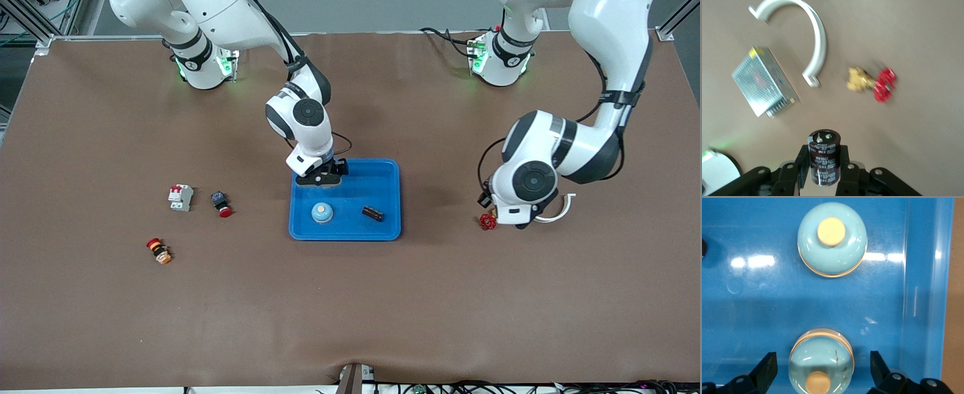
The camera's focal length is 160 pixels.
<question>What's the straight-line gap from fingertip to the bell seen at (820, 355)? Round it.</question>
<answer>4 centimeters</answer>
